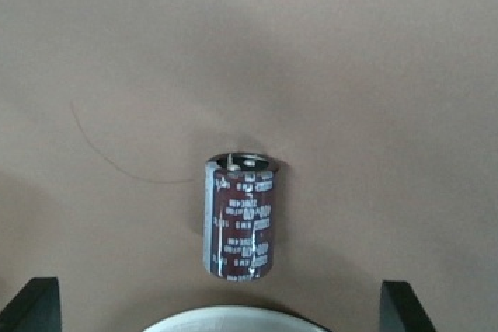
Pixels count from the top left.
how far ahead of the gripper tips is the dark electrolytic capacitor along its axis -> about 4.9 centimeters
up or down, end-effector frame, gripper line to the dark electrolytic capacitor, how far -> 2.9 centimeters up
lateral delta fingertips to the dark electrolytic capacitor -> 0.6 centimeters to the right
